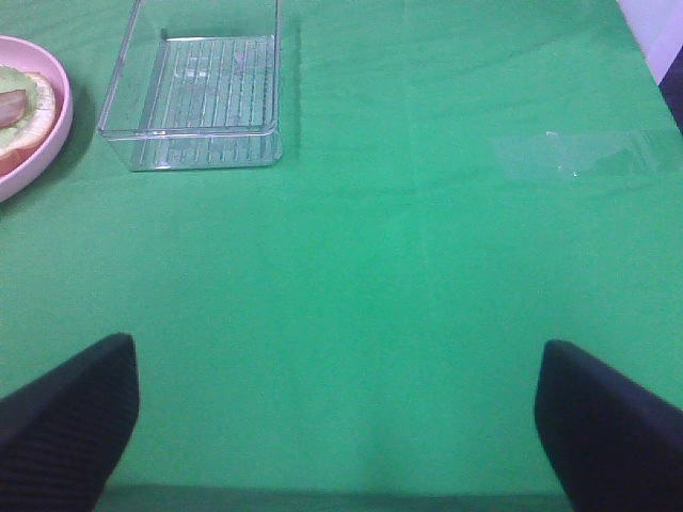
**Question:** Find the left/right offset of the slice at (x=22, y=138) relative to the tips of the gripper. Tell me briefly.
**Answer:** About 9.6 in to the left, I think.

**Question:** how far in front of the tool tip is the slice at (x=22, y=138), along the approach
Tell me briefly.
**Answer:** Around 12.9 in to go.

